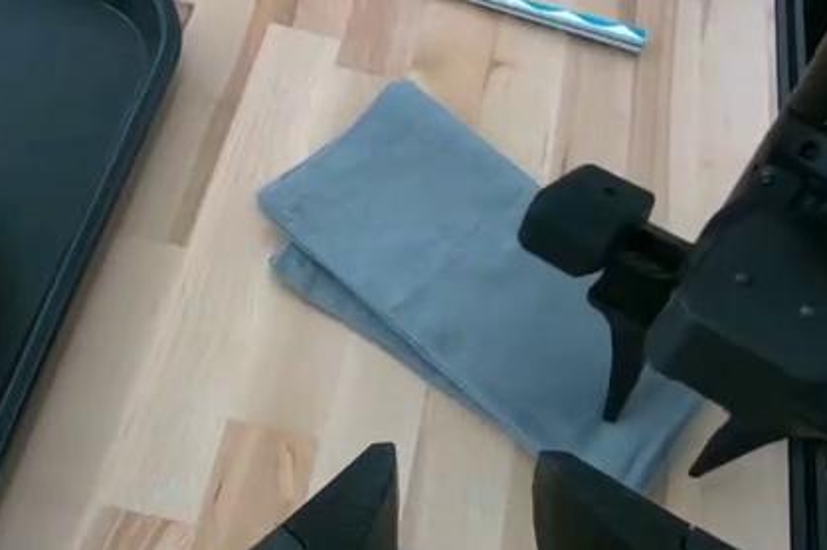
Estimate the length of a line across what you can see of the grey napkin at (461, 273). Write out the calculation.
Real span ≈ 23.3 cm
Edges: (316, 157), (671, 441)
Span in the image = √((671 - 316)² + (441 - 157)²) = 455 px
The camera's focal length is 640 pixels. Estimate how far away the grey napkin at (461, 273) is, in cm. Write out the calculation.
Distance from the camera = focal length · real span / span in the image = 640 · 23.3 / 455 = 32.8 cm
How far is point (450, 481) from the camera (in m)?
0.30
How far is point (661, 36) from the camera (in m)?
0.41
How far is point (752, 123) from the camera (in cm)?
39.6
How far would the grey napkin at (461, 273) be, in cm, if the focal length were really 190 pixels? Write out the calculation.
Distance from the camera = focal length · real span / span in the image = 190 · 23.3 / 455 = 9.7 cm
